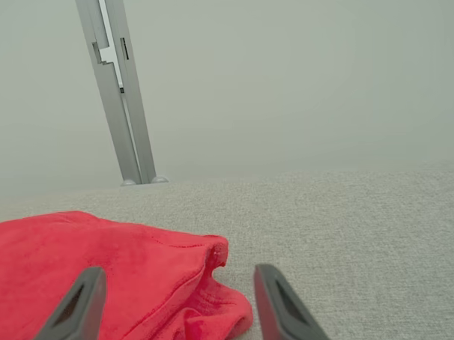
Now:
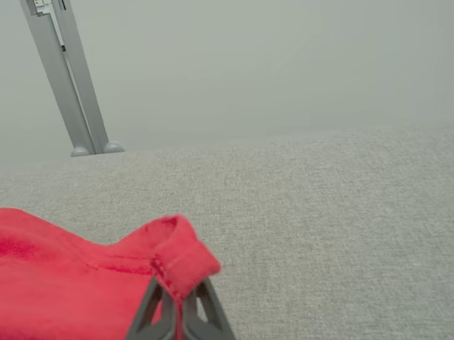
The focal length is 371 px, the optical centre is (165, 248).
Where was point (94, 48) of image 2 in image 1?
[150, 91]
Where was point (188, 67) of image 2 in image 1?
[234, 109]
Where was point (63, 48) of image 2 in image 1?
[122, 90]
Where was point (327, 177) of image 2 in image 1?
[388, 199]
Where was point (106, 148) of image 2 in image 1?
[153, 181]
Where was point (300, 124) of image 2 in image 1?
[336, 162]
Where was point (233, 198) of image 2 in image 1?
[306, 215]
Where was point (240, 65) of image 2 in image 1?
[281, 108]
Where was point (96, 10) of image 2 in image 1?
[154, 60]
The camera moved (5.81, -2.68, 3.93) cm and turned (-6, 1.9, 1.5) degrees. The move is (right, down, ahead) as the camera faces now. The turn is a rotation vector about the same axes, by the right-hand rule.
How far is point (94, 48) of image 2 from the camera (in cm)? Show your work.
Match in image 1: (150, 91)
Lens distortion: small
Corrected for the turn = (150, 91) rotated by (6, -1.9, -1.5) degrees = (132, 43)
Parallax in x = 132 - 94 = 38 px
Pixels from centre = 132 - 165 = -33 px
Depth = (focal length * move right - pixels from centre * move ahead) / parallax = (371 * 5.81 - (-33) * 3.93) / 38 = (2155.51 - (-129.69)) / 38 = 2285.2 / 38 = 60.1 cm
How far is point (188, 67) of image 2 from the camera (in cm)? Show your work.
Match in image 1: (234, 109)
Lens distortion: small
Corrected for the turn = (234, 109) rotated by (6, -1.9, -1.5) degrees = (220, 62)
Parallax in x = 220 - 188 = 32 px
Pixels from centre = 220 - 165 = 55 px
Depth = (focal length * move right - pixels from centre * move ahead) / parallax = (371 * 5.81 - 55 * 3.93) / 32 = (2155.51 - 216.15) / 32 = 1939.36 / 32 = 60.6 cm
